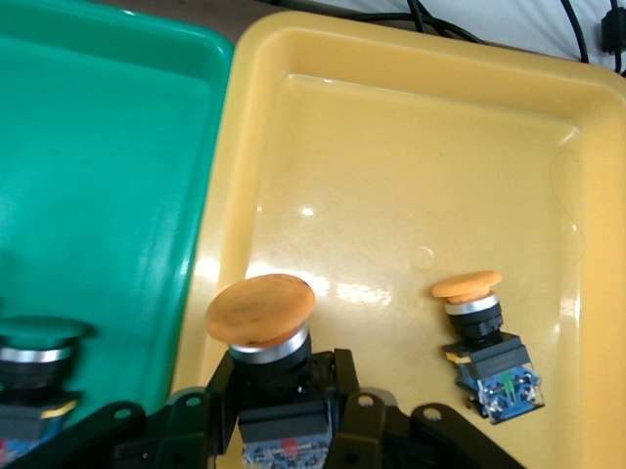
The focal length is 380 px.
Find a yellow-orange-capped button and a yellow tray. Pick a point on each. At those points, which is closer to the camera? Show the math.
Yellow-orange-capped button: pixel (468, 287), depth: about 21.3 cm
Yellow tray: pixel (392, 161), depth: about 25.1 cm
Comparison: 21.3 < 25.1
Answer: yellow-orange-capped button
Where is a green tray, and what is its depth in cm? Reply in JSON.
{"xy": [111, 92], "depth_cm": 24.0}
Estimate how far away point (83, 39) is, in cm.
23.2
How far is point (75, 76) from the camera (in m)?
0.239
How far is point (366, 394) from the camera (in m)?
0.122
